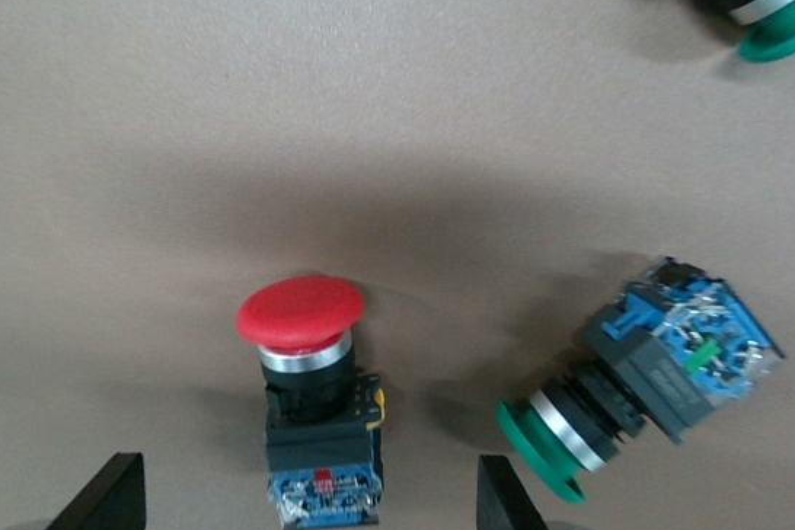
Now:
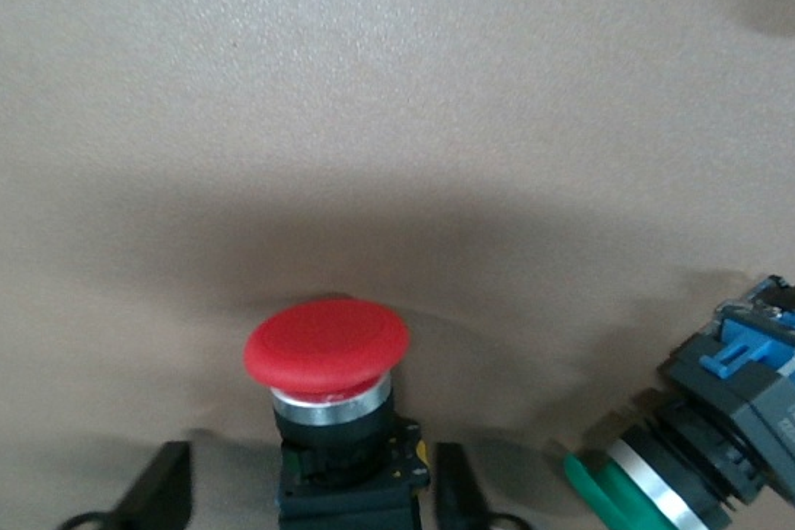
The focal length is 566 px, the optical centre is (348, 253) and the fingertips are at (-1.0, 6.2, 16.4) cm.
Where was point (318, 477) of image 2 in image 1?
[294, 413]
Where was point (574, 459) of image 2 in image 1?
[502, 404]
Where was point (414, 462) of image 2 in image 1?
[370, 403]
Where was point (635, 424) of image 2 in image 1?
[552, 377]
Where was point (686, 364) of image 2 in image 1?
[594, 329]
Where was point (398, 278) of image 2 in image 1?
[362, 259]
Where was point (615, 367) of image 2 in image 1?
[540, 331]
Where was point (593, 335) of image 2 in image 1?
[522, 306]
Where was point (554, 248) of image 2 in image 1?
[489, 234]
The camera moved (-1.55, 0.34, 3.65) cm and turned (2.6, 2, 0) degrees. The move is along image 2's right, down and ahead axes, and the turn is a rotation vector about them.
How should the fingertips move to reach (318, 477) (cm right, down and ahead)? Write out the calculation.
Same point in image 1: (294, 413)
Lens distortion: small
Corrected for the turn = (294, 413) rotated by (-2.6, -2, 0) degrees = (273, 442)
Parallax in x = 273 - 318 = -45 px
Pixels from centre = 273 - 348 = -75 px
Depth = (focal length · move right - pixels from centre · move ahead) / parallax = (566 · (-1.55) - (-75) · 3.65) / (-45) = (-877.3 - (-273.75)) / (-45) = -603.55 / (-45) = 13.4 cm
Right of the camera = (x - centre x) · depth / focal length = (318 - 348) · 13.4 / 566 = -0.7 cm
Down from the camera = (y - centre y) · depth / focal length = (477 - 253) · 13.4 / 566 = 5.3 cm
From the fingertips = (right, down, depth) - fingertips = (-0.7, 5.3, 13.4) - (-1.0, 6.2, 16.4) = (0.3, -0.9, -3.0) cm
Between the fingers? maybe
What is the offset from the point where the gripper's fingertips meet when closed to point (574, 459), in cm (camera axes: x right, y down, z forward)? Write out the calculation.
Same point in image 1: (502, 404)
Lens distortion: small
Corrected for the turn = (502, 404) rotated by (-2.6, -2, 0) degrees = (483, 430)
Parallax in x = 483 - 574 = -91 px
Pixels from centre = 483 - 348 = 135 px
Depth = (focal length · move right - pixels from centre · move ahead) / parallax = (566 · (-1.55) - 135 · 3.65) / (-91) = (-877.3 - 492.75) / (-91) = -1370.05 / (-91) = 15.1 cm
Right of the camera = (x - centre x) · depth / focal length = (574 - 348) · 15.1 / 566 = 6.0 cm
Down from the camera = (y - centre y) · depth / focal length = (459 - 253) · 15.1 / 566 = 5.5 cm
From the fingertips = (right, down, depth) - fingertips = (6.0, 5.5, 15.1) - (-1.0, 6.2, 16.4) = (7.0, -0.7, -1.3) cm
Between the fingers? no
